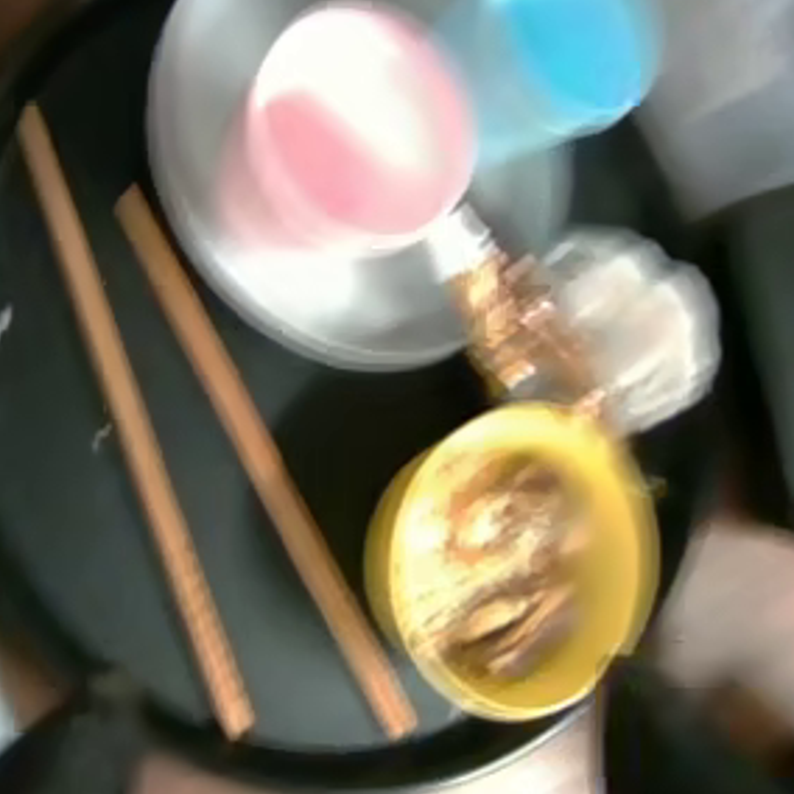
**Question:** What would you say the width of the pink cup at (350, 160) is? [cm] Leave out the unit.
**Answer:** 7.8

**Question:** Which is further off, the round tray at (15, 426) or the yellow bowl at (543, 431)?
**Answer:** yellow bowl

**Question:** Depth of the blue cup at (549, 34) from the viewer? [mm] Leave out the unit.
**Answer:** 334

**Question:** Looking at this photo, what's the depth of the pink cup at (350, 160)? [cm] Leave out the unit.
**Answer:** 29.5

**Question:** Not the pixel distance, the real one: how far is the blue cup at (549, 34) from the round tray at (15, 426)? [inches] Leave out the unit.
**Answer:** 9.4

